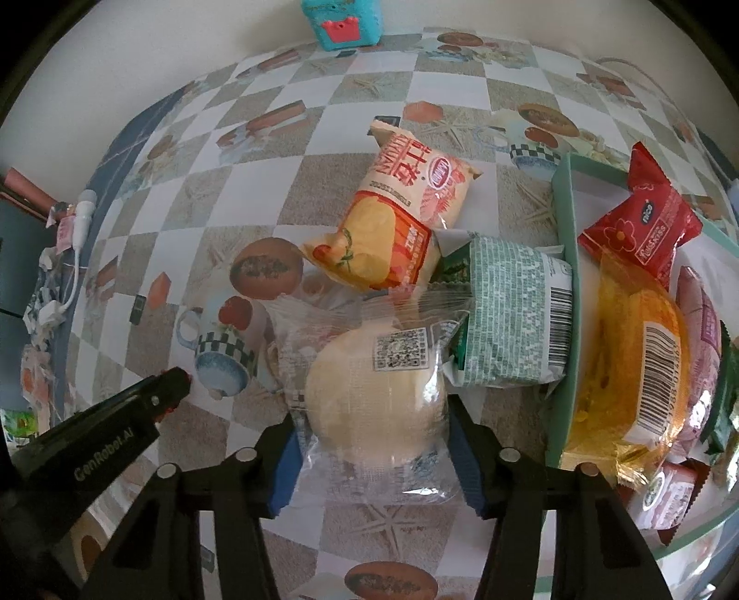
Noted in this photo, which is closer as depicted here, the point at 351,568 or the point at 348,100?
the point at 351,568

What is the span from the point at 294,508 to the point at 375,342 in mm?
108

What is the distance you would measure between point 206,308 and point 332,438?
12.6 cm

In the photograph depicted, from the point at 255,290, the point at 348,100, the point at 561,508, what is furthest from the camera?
the point at 348,100

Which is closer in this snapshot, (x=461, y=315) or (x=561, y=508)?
(x=561, y=508)

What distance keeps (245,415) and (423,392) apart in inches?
4.18

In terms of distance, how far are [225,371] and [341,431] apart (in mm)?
94

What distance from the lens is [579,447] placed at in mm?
79

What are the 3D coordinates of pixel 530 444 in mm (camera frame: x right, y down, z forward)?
(77, 59, 116)

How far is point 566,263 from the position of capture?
10.6 centimetres

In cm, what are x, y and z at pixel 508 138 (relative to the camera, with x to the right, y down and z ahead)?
(9.3, -13.1, 15.0)

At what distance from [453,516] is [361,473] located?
0.197ft

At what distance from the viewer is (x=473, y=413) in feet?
0.41

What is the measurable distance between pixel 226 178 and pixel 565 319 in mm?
247

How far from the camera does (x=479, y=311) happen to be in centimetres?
9.8

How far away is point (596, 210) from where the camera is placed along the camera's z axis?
12.7cm

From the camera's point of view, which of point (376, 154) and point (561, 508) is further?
point (376, 154)

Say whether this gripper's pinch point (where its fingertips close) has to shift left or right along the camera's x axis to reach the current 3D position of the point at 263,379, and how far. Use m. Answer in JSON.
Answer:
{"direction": "left", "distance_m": 0.062}

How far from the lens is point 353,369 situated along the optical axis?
97 millimetres

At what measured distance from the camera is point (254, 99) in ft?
0.69

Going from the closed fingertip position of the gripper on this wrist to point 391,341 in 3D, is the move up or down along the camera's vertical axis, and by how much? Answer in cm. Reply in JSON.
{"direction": "up", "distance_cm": 3.1}

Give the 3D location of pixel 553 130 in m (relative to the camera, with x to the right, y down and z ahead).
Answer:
(0.137, -0.150, 0.147)

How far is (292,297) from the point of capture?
5.98 inches

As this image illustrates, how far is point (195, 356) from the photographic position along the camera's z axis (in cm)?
15.6

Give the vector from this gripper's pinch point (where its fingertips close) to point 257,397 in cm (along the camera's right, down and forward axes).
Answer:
(-6.5, 0.3, 1.4)

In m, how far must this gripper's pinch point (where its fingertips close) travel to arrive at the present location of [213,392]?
0.10

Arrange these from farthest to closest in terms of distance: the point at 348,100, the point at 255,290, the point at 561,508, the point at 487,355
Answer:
the point at 348,100 > the point at 255,290 > the point at 487,355 > the point at 561,508
